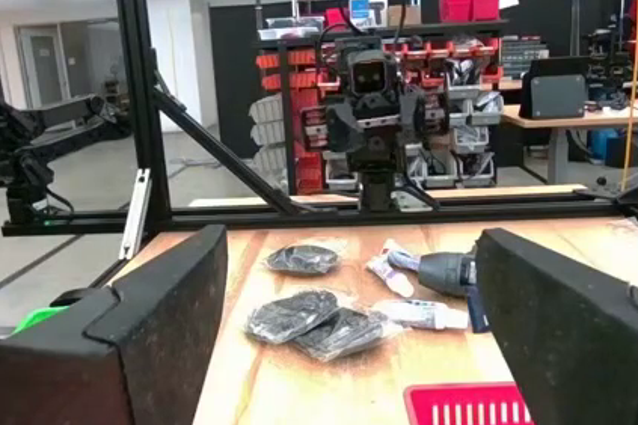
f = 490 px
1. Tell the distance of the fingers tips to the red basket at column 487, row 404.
It measures 24.5cm.
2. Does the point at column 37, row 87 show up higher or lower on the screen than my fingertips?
In the image, the point at column 37, row 87 appears higher than the fingertips.
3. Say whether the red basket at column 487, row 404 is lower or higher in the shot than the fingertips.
The red basket at column 487, row 404 is lower in the shot.
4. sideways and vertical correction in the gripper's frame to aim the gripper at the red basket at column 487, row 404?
Go 10.2cm right and 18.4cm down.
